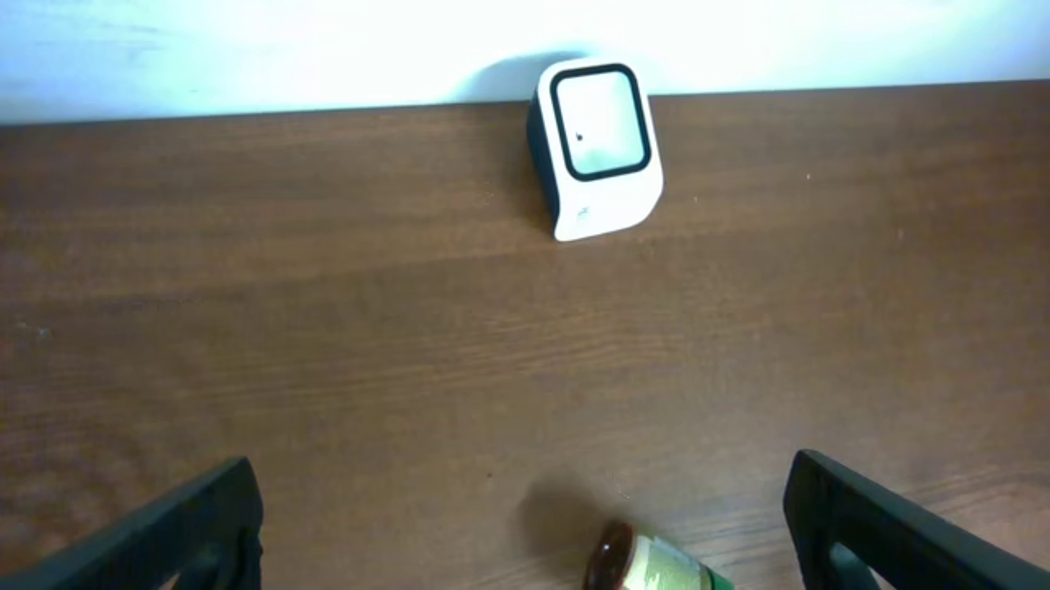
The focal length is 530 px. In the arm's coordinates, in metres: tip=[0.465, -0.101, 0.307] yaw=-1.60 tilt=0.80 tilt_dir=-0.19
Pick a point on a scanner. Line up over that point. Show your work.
Scanner: at (598, 148)
Spot straight below the gripper: (452, 478)
Error right in the picture ≈ 0.094 m
Error up in the picture ≈ 0.242 m
Picture right, in the arm's axes = (cos(yaw), sin(yaw)) = (cos(-1.60), sin(-1.60)) = (-0.029, -1.000)
Picture up, in the arm's axes = (-sin(yaw), cos(yaw)) = (1.000, -0.029)
Move = error right × picture right + error up × picture up = 0.094 × (-0.029, -1.000) + 0.242 × (1.000, -0.029) = (0.239, -0.101) m
New position = tip + move = (0.465, -0.101) + (0.239, -0.101) = (0.704, -0.202) m
Distance to move = √(0.239² + (-0.101)²) = 0.259 m
Lined up to begin with (within 0.02 m)? 0.259 ≥ 0.02, so no
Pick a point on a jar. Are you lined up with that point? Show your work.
Jar: at (647, 562)
Spot straight below the gripper: (452, 478)
Error right in the picture ≈ 0.126 m
Error up in the picture ≈ -0.050 m
Picture right, in the arm's axes = (cos(yaw), sin(yaw)) = (cos(-1.60), sin(-1.60)) = (-0.029, -1.000)
Picture up, in the arm's axes = (-sin(yaw), cos(yaw)) = (1.000, -0.029)
Move = error right × picture right + error up × picture up = 0.126 × (-0.029, -1.000) + (-0.050) × (1.000, -0.029) = (-0.054, -0.125) m
New position = tip + move = (0.465, -0.101) + (-0.054, -0.125) = (0.411, -0.226) m
Distance to move = √((-0.054)² + (-0.125)²) = 0.136 m
Lined up (within 0.02 m)? 0.136 ≥ 0.02, so no
